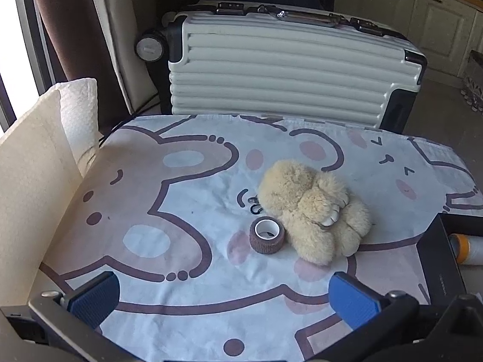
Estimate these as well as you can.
Hey, how wide's the small brown tape roll at (266,236)? Use centimetres. -> 4.3 cm
Say which is nearer to the lens: the ribbed white hard-shell suitcase at (289,73) or the fluffy beige plush toy at (314,211). -> the fluffy beige plush toy
Tell me how long the fluffy beige plush toy at (314,211) is, end to end. Use centimetres. -> 14.6 cm
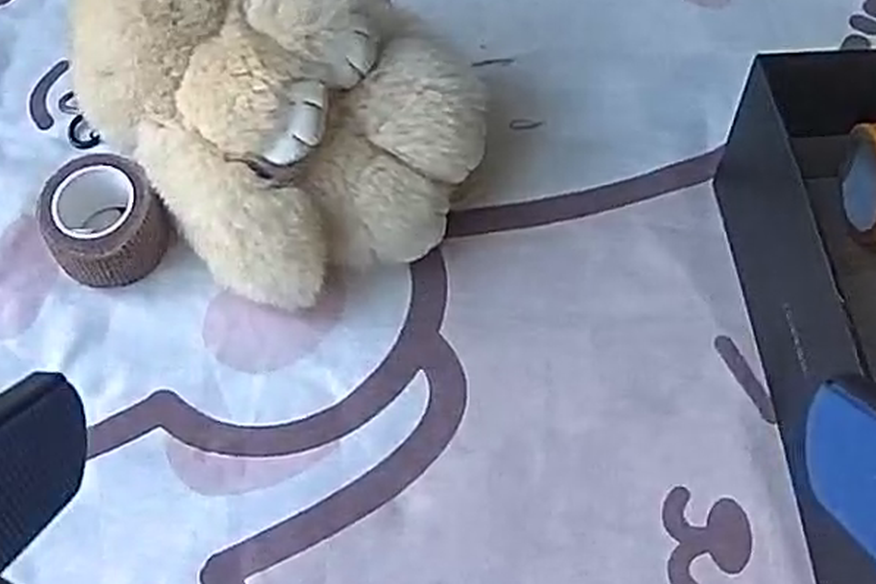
Hey, how wide's the tape roll at (103,220)? Use centimetres. -> 4.0 cm
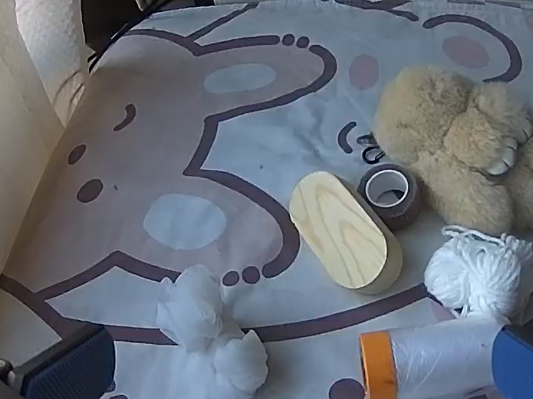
Hey, how wide's the wooden oval box at (345,243)? Use centimetres. -> 4.8 cm
